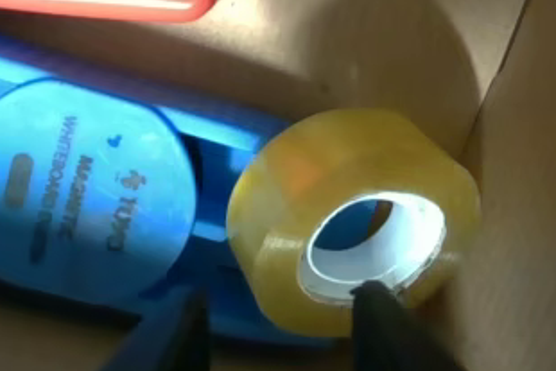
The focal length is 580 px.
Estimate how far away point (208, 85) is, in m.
0.154
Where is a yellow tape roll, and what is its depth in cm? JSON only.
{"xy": [350, 156], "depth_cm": 12.0}
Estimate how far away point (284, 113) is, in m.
0.156
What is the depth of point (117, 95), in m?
0.127
